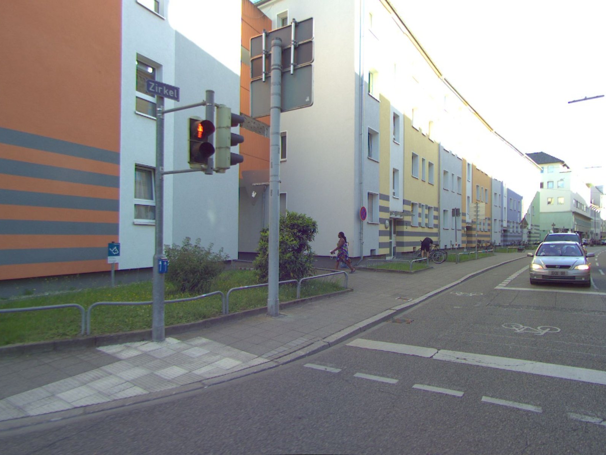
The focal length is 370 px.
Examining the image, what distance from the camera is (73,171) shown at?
8531 mm

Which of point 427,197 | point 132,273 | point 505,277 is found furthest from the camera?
point 427,197

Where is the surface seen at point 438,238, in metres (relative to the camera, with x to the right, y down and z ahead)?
(9.69, 0.74, 26.24)

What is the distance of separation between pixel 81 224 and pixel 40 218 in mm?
885

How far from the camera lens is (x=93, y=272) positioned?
9114mm

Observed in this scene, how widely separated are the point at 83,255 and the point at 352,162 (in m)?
10.3

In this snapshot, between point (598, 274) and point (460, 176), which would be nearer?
point (598, 274)

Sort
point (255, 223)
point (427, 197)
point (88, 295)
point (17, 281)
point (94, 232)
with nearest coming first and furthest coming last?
point (88, 295) < point (17, 281) < point (94, 232) < point (255, 223) < point (427, 197)

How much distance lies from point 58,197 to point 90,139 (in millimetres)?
1525

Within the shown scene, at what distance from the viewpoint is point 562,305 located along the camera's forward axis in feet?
26.6

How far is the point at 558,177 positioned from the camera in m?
69.7

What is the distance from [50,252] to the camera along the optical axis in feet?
26.6

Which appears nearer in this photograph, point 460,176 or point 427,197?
point 427,197

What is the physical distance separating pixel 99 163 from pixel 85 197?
2.85ft

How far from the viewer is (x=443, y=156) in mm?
27102

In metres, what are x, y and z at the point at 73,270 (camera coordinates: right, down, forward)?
(-5.16, 0.94, 8.56)

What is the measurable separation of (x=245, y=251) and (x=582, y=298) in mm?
14109

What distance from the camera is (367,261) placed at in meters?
16.8

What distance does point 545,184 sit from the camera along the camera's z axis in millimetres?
71148

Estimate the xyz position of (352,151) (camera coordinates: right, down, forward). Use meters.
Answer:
(2.07, -3.04, 15.50)

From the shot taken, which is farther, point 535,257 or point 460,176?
point 460,176

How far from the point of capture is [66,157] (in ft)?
27.6

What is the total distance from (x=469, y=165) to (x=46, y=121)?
32250mm
